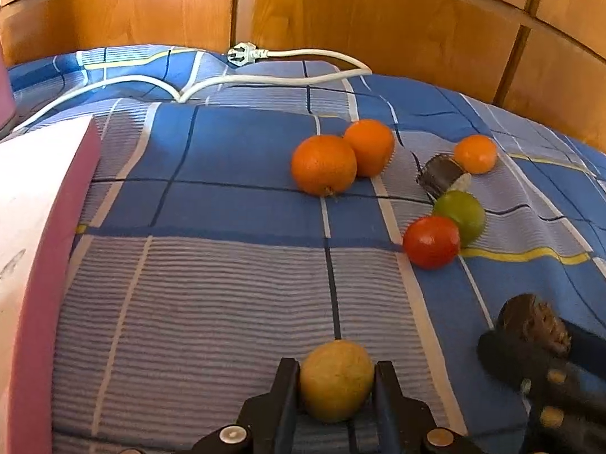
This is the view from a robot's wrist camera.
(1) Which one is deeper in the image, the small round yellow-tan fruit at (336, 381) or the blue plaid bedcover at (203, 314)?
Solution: blue plaid bedcover
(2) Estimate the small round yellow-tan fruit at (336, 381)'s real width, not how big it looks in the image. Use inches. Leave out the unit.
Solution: 1.0
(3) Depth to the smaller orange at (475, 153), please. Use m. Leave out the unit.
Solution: 0.253
